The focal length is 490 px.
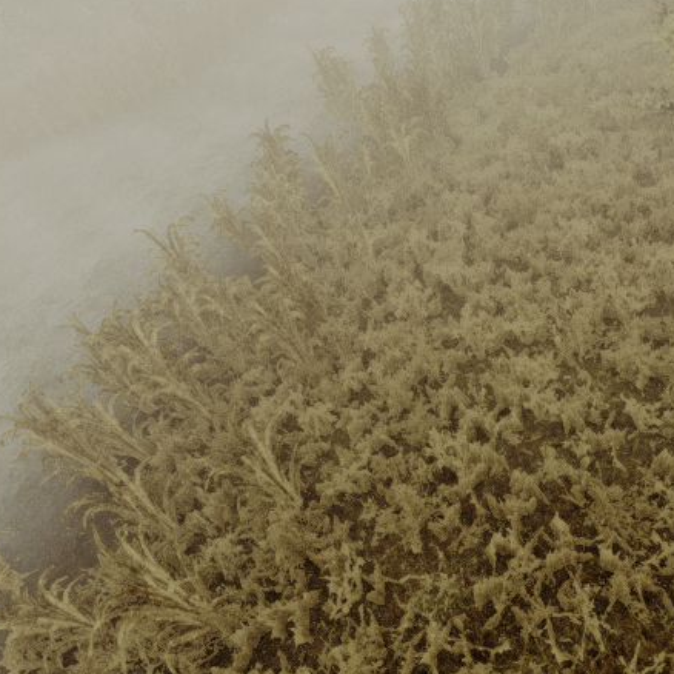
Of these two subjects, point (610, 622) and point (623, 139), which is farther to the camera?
point (623, 139)

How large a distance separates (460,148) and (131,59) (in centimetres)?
1750

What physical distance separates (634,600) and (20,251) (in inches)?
616

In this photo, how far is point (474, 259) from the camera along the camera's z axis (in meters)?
7.50

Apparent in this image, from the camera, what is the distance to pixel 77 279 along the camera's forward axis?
11.9m

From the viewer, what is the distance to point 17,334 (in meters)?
11.2

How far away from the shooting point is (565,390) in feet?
18.5

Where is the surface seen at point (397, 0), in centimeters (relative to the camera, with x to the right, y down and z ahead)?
(241, -1326, 1790)

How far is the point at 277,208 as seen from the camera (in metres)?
8.25

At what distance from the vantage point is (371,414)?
6.45 metres

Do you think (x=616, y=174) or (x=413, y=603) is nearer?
(x=413, y=603)

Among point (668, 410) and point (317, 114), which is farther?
point (317, 114)

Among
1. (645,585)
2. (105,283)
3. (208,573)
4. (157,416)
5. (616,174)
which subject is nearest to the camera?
(645,585)

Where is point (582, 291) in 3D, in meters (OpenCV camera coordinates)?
(3.34, -0.63, 6.39)

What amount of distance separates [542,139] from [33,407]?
1017 cm

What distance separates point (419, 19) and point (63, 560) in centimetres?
1251

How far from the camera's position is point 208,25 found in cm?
1914

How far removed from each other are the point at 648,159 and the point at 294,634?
26.1 feet

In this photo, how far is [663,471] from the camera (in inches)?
185

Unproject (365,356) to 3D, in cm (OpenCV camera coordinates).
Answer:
(44, 24, 709)

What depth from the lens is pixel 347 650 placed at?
15.2 ft

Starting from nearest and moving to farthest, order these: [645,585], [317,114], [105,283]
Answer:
[645,585] → [105,283] → [317,114]

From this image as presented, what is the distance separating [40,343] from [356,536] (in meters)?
8.24
